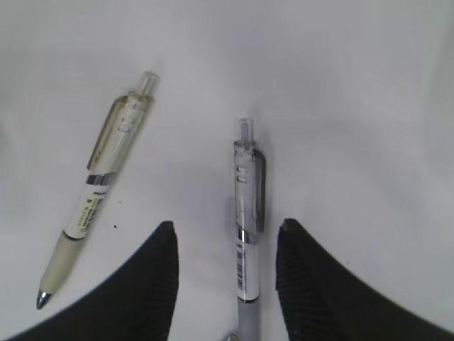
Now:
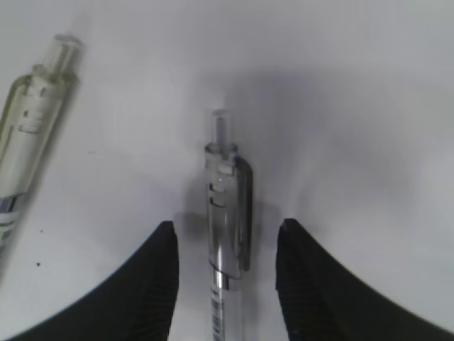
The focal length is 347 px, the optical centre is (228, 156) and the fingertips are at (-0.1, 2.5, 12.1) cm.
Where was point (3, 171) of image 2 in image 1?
[103, 156]
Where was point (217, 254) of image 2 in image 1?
[241, 217]
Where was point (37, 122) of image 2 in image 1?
[128, 125]
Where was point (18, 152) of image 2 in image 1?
[115, 144]
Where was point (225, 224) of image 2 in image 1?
[247, 195]
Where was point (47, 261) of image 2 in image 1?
[123, 223]
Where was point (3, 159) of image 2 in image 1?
[104, 148]
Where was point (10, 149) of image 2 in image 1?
[110, 142]
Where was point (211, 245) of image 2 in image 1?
[237, 211]
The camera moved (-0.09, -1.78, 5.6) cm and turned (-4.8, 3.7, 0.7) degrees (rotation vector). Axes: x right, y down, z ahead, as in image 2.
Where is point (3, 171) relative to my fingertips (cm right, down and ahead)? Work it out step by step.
Match in image 1: (103, 156)
Lens distortion: small
With the camera's turn undone = (103, 156) rotated by (4.8, -3.7, -0.7) degrees = (76, 128)
Disparity in x = 76 − 3 = 73 px
Pixels from centre = 76 − 228 = -152 px
Depth = (focal length × move right − pixels from centre × move ahead) / disparity = (347 × (-0.09) − (-152) × 5.6) / 73 = (-31.23 − (-851.2)) / 73 = 819.97 / 73 = 11.2 cm
Right of the camera = (x − centre x) × depth / focal length = (3 − 228) × 11.2 / 347 = -7.3 cm
Down from the camera = (y − centre y) × depth / focal length = (171 − 156) × 11.2 / 347 = 0.5 cm
Offset = (right, down, depth) − fingertips = (-7.3, 0.5, 11.2) − (-0.1, 2.5, 12.1) = (-7.2, -2.0, -0.9) cm
Is that point where the fingertips would close? no
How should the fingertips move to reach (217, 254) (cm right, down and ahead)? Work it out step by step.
Match in image 1: (241, 217)
Lens distortion: small
With the camera's turn undone = (241, 217) rotated by (4.8, -3.7, -0.7) degrees = (219, 187)
Disparity in y = 187 − 254 = -67 px
Pixels from centre = 187 − 156 = 31 px
Depth = (focal length × move down − pixels from centre × move ahead) / disparity = (347 × (-1.78) − 31 × 5.6) / (-67) = (-617.66 − 173.6) / (-67) = -791.26 / (-67) = 11.8 cm
Right of the camera = (x − centre x) × depth / focal length = (217 − 228) × 11.8 / 347 = -0.4 cm
Down from the camera = (y − centre y) × depth / focal length = (254 − 156) × 11.8 / 347 = 3.3 cm
Offset = (right, down, depth) − fingertips = (-0.4, 3.3, 11.8) − (-0.1, 2.5, 12.1) = (-0.3, 0.8, -0.3) cm
Is that point where the fingertips would close? yes
